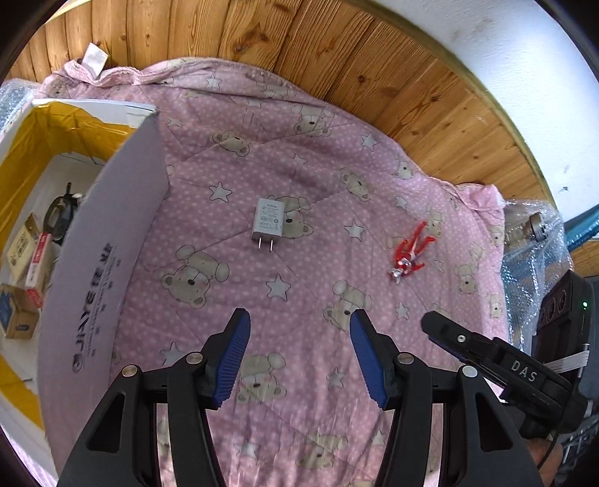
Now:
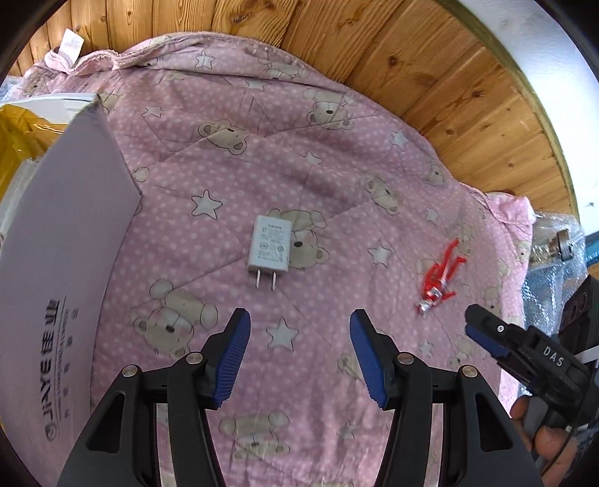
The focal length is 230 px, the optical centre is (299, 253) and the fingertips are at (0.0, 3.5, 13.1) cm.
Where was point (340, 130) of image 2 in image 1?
[320, 137]
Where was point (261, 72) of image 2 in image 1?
[259, 92]
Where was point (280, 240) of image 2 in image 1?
[276, 215]
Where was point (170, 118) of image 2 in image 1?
[191, 128]
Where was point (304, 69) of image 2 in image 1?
[292, 90]
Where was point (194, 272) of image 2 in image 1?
[211, 240]
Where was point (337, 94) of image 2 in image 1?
[318, 108]
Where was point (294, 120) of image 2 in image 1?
[285, 130]
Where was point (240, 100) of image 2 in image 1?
[243, 116]
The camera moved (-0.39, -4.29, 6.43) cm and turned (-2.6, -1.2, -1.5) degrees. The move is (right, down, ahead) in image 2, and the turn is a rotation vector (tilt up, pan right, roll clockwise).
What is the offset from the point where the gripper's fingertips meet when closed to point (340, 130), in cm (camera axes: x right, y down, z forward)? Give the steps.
Match in image 1: (320, 137)
Lens distortion: too large to triangulate
Depth by eye ≈ 22.8 cm
Right of the camera ≈ 4.6 cm
Down from the camera ≈ -13.7 cm
From the fingertips = (right, down, depth) − fingertips = (4.6, -13.7, 22.8) − (0.0, 3.5, 13.1) = (4.6, -17.2, 9.7) cm
If I closed now, would that point be between the fingertips? no
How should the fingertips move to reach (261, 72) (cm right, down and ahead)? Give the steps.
Match in image 1: (259, 92)
Lens distortion: too large to triangulate
Depth by eye ≈ 19.9 cm
Right of the camera ≈ -4.3 cm
Down from the camera ≈ -20.6 cm
From the fingertips = (right, down, depth) − fingertips = (-4.3, -20.6, 19.9) − (0.0, 3.5, 13.1) = (-4.3, -24.1, 6.8) cm
If I closed now, would that point be between the fingertips? no
